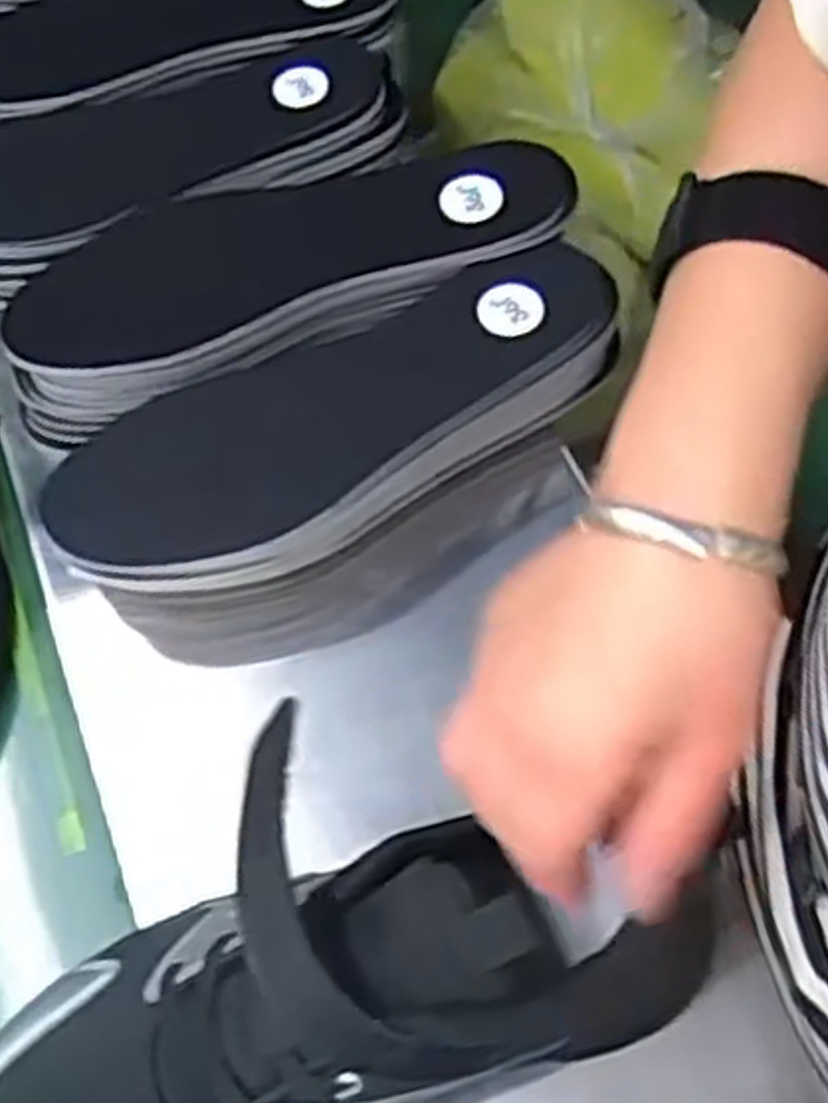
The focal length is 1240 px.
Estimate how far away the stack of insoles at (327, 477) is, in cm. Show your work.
Opposite edges: (43, 539), (621, 299)
Physical size ≈ 27.4 cm
Size in pixels = √((621 − 43)² + (539 − 299)²) = 626 px
Distance from the camera = focal length × physical size ÷ size in pixels = 1240 × 27.4 ÷ 626 = 54.3 cm
